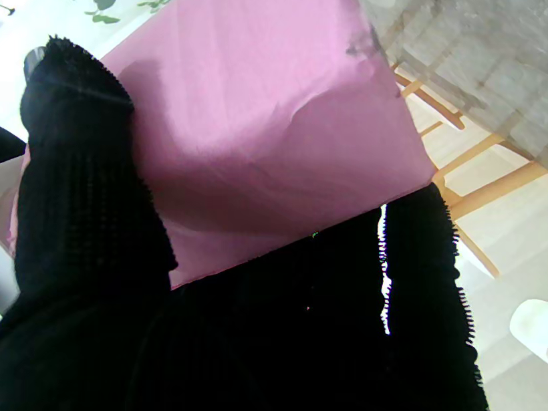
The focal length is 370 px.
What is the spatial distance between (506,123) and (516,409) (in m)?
0.27

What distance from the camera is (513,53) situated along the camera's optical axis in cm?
26.2

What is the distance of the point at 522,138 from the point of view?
1.232 feet

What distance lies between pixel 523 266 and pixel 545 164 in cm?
11.0

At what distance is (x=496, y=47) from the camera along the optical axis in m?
0.27

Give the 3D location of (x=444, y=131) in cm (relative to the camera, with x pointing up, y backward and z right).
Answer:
(9.2, -45.6, 21.0)

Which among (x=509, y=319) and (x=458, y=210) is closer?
(x=509, y=319)

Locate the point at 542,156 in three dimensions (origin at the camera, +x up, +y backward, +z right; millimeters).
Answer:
(49, -372, 270)

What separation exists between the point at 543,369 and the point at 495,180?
190 mm

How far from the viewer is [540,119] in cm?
31.2

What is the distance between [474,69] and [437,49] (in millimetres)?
49

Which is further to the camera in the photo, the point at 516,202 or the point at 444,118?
the point at 444,118

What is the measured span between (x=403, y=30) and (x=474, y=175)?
0.18 meters

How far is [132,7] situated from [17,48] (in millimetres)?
364

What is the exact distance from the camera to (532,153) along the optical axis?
384 mm

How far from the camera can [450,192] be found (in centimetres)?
41.8

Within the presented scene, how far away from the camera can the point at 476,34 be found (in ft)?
0.92

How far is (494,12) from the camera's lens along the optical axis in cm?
23.9

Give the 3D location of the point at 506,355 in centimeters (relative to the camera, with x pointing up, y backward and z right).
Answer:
(-13.3, -33.4, 20.8)

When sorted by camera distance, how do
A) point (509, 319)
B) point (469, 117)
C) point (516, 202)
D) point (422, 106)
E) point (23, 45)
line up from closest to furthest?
1. point (509, 319)
2. point (516, 202)
3. point (469, 117)
4. point (422, 106)
5. point (23, 45)

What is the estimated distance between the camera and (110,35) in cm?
85.7

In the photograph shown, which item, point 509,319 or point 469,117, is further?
point 469,117

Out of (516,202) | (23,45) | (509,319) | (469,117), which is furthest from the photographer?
(23,45)
